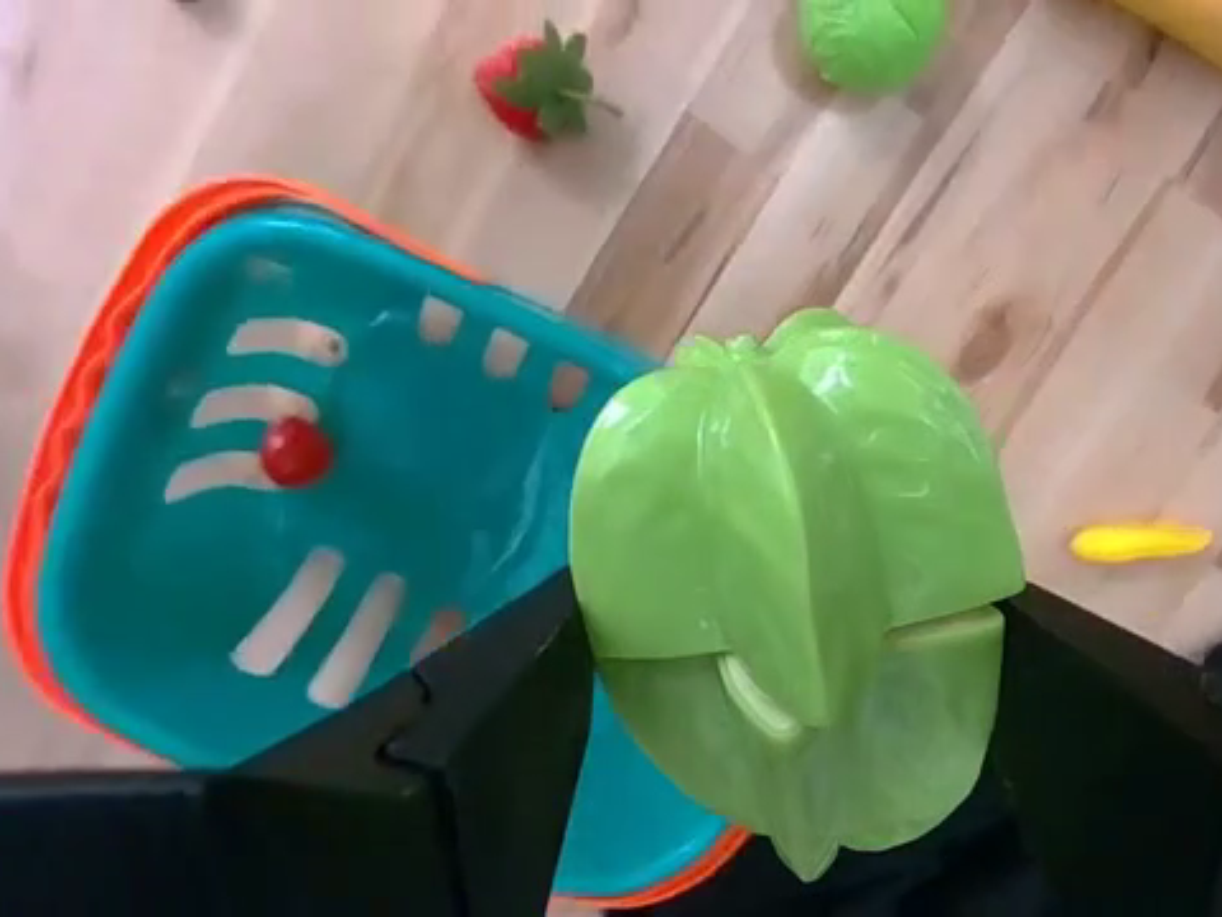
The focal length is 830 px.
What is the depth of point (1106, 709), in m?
0.075
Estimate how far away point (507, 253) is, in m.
0.310
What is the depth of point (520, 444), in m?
0.325
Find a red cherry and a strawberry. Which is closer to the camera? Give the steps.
Red cherry: at (294, 454), depth ≈ 29.5 cm
Strawberry: at (530, 77), depth ≈ 26.8 cm
Comparison: 26.8 < 29.5
Closer to the camera: strawberry
